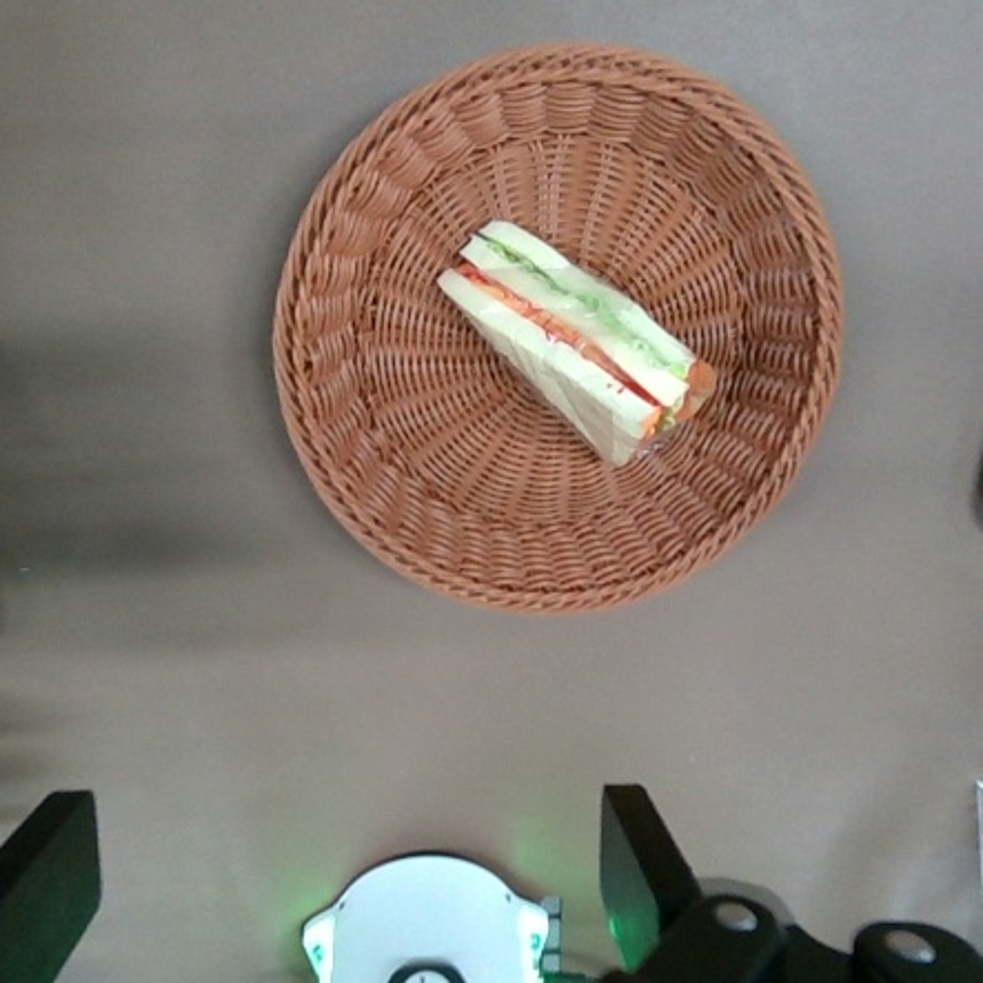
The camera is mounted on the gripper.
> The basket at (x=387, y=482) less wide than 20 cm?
No.
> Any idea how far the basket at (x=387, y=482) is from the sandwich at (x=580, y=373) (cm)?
14.9 cm or so.
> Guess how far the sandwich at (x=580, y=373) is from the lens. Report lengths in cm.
Roughly 39.4 cm.
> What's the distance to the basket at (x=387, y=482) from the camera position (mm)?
Roughly 498 mm from the viewpoint.
